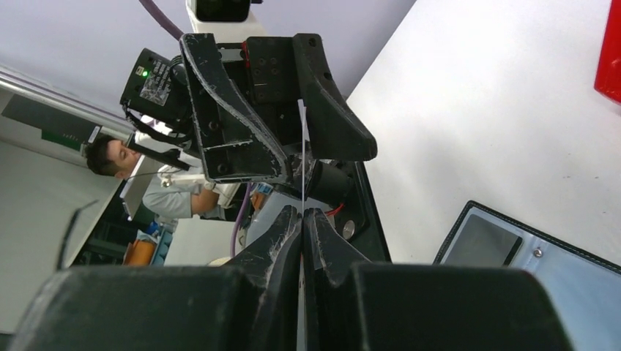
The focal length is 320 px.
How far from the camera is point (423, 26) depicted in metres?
0.51

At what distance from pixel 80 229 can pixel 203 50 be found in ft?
10.74

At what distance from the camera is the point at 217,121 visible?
0.22 metres

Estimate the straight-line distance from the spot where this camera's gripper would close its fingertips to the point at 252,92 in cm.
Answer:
12.7

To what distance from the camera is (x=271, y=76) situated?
244 millimetres

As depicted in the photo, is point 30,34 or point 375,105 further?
point 30,34

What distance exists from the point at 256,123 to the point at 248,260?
11.7cm

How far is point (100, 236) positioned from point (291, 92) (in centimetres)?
333.0

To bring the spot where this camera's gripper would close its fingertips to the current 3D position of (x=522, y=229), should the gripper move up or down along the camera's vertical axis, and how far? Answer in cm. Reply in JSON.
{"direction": "down", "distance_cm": 2.6}

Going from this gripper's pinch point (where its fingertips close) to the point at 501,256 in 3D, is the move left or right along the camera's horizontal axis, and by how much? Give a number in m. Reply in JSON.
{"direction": "right", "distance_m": 0.159}

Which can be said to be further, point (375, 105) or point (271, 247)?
point (375, 105)

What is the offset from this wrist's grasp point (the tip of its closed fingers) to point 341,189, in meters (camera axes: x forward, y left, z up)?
(0.355, -0.056, -0.005)

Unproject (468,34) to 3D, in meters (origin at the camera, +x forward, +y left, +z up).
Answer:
(0.405, -0.208, 0.182)

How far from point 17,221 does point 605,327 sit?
355.9cm

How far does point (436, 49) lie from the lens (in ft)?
1.50

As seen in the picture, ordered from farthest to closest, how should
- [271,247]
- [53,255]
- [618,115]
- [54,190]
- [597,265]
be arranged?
[54,190] > [53,255] > [618,115] > [597,265] > [271,247]

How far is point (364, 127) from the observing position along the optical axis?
0.21m

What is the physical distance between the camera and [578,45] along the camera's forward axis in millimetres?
269

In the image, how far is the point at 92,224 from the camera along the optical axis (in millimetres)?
2837

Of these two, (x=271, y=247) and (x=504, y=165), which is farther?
(x=504, y=165)

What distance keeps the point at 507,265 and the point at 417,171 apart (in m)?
0.17

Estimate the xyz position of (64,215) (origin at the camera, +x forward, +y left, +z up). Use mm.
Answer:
(2783, 2167, -367)

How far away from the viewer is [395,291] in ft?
0.10

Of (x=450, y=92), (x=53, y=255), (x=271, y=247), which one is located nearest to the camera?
(x=271, y=247)

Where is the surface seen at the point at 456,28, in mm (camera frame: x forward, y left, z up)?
(433, -206, 202)

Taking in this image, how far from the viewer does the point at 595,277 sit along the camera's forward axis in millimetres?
198

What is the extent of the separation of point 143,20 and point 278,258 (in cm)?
70.7
